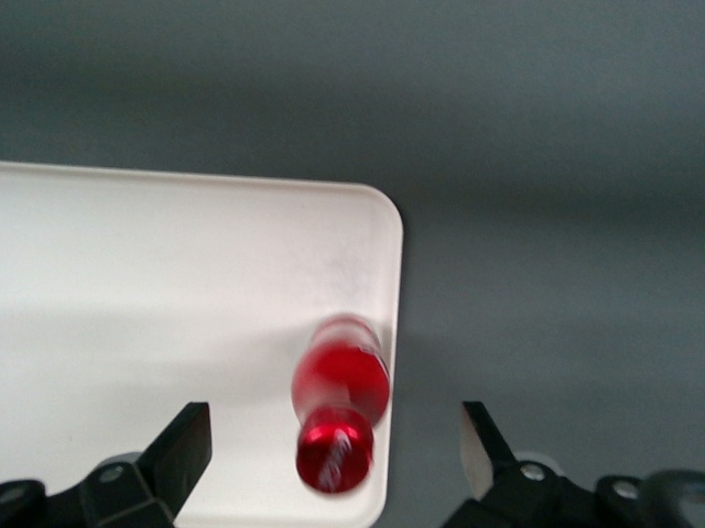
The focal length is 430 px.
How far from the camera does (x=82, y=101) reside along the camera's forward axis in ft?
1.034

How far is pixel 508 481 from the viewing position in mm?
93

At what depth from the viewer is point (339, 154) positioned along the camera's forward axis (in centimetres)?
32.5

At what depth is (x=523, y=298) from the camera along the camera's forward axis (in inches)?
13.14

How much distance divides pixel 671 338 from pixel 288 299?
1.015 ft

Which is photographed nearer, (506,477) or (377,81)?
(506,477)

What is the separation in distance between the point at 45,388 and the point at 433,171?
33.8 centimetres

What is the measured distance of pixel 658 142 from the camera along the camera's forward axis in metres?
0.337

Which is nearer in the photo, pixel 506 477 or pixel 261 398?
pixel 506 477

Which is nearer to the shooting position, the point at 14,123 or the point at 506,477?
the point at 506,477

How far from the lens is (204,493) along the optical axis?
32.4cm

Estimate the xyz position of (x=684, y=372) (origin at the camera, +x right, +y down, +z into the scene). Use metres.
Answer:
(0.266, 0.088, 0.342)

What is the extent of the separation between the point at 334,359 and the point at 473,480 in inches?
3.73

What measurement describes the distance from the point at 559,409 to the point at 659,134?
0.235 metres

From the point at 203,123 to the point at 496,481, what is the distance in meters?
0.310

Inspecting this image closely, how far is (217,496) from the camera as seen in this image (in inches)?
12.77

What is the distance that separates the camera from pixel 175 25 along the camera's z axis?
0.317 metres

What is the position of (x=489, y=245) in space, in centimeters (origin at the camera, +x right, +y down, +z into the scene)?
(10.3, -1.4, 33.2)

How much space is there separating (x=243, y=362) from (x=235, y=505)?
112 millimetres

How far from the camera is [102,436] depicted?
32.0cm

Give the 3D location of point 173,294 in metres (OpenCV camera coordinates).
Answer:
(-0.139, 0.023, 0.320)
